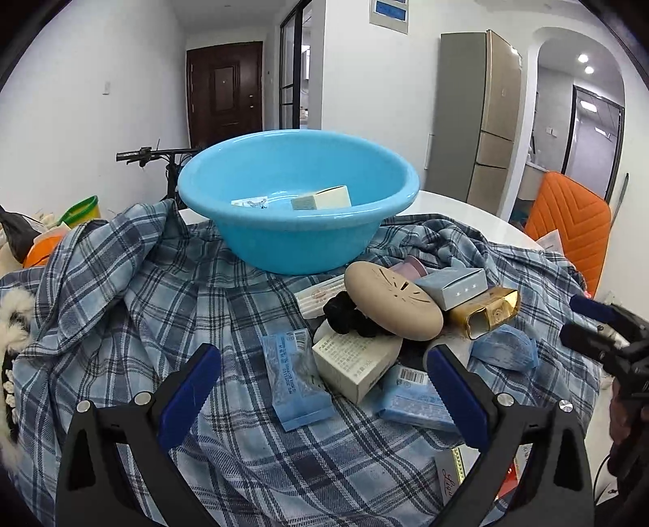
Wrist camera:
Prompt: Could you estimate how far the point at (213, 244) is from the camera in meters?
Response: 0.356 metres

Prompt: Is the distance from the camera to the point at (512, 165) smaller than the distance from the camera to the point at (317, 197)? True or false?
Response: false

Prompt: What distance is the point at (209, 78) from the camera at in meters?
Response: 2.673 metres

Prompt: The point at (256, 136) or the point at (134, 206): which one is nearer the camera?
Response: the point at (134, 206)

Prompt: Distance of the point at (473, 118) from the lens in meters?
Response: 1.250 metres

